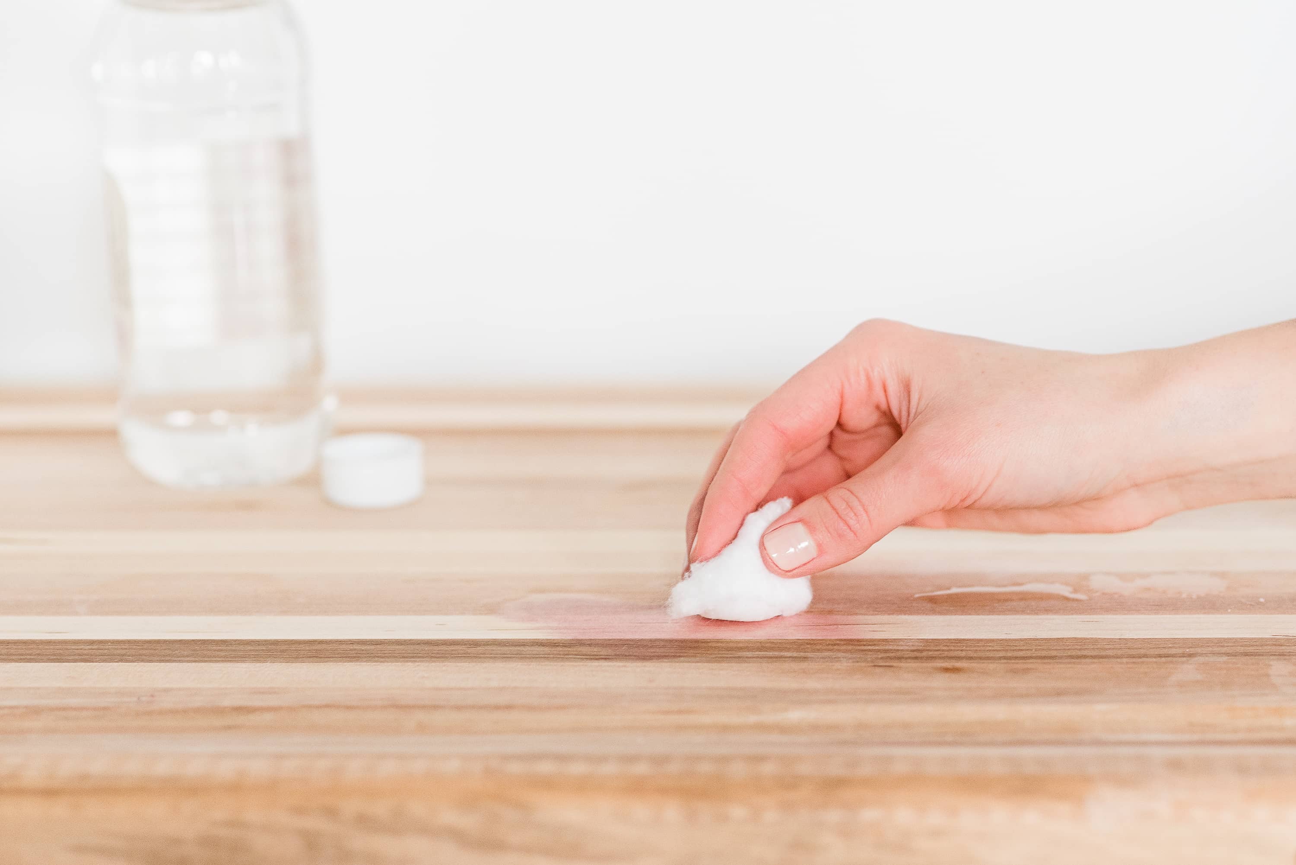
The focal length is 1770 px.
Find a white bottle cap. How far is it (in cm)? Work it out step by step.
Pixel: (372, 470)
Opposite edges: (320, 471), (421, 469)
Span in the image = √((421 - 320)² + (471 - 469)²) = 101 px
Actual span ≈ 3.6 cm
Distance = focal length × actual span / span in the image = 1770 × 3.6 / 101 = 63.1 cm
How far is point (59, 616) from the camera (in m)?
0.531
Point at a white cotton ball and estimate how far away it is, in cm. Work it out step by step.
Pixel: (741, 579)
Opposite edges: (671, 618), (791, 509)
Span in the image = √((791 - 671)² + (618 - 509)²) = 162 px
Actual span ≈ 4.8 cm
Distance = focal length × actual span / span in the image = 1770 × 4.8 / 162 = 52.4 cm
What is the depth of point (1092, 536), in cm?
59.6
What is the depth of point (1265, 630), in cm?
51.9
